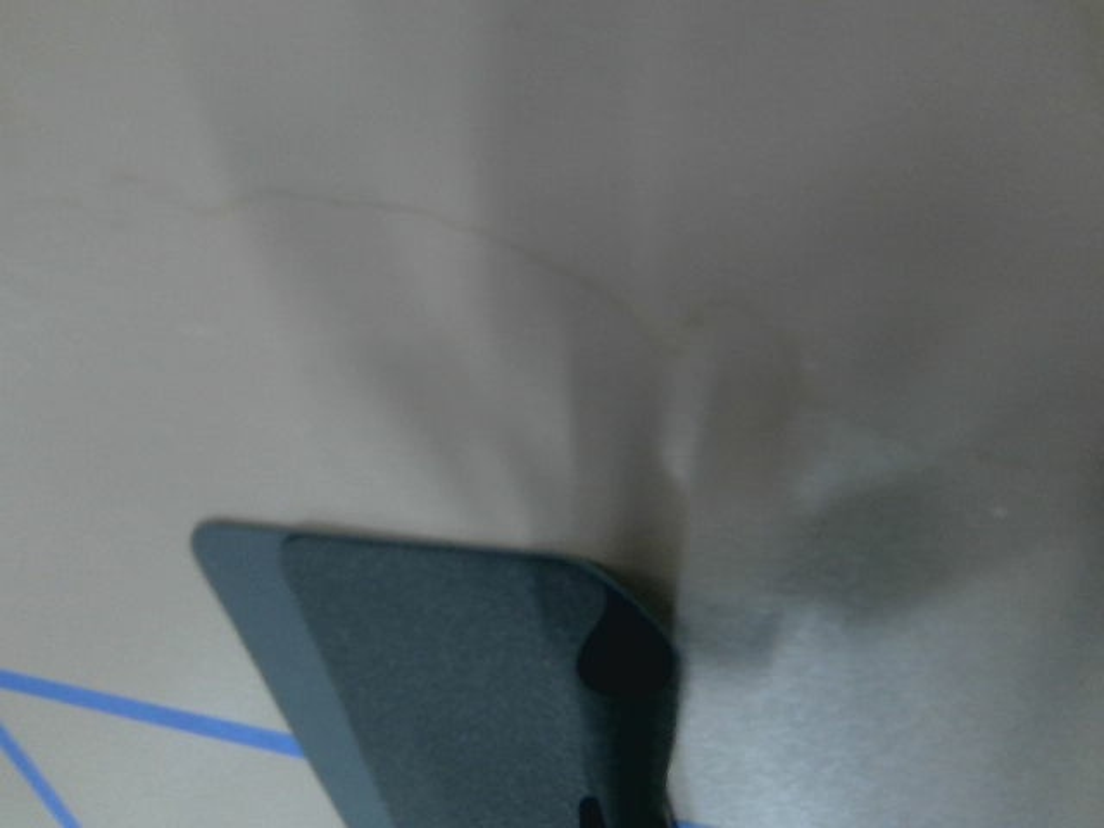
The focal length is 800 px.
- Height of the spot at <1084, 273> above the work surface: 0 mm.
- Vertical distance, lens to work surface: 95 mm.
